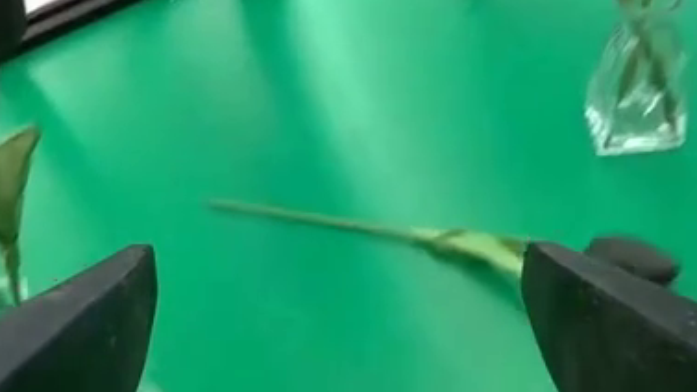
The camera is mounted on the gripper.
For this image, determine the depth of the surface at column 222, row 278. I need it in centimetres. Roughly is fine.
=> Roughly 46 cm.
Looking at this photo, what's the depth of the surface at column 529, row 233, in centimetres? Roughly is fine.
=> Somewhere near 42 cm.
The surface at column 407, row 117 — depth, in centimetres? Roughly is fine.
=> I'd estimate 52 cm.
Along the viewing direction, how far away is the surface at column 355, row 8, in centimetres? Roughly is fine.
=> About 64 cm.
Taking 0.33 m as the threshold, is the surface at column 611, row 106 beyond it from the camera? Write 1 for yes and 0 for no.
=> 1
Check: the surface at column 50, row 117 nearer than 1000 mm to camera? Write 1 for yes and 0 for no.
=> 1
